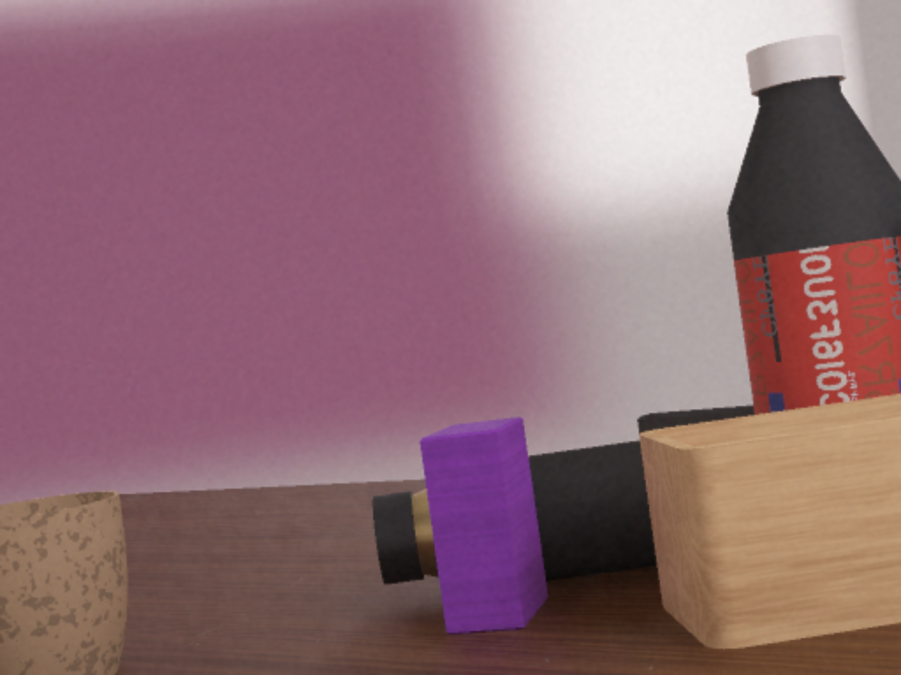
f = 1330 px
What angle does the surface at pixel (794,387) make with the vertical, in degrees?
0

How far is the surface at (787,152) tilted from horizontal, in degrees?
65

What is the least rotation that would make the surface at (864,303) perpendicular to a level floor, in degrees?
0

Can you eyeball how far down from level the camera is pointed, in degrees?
1

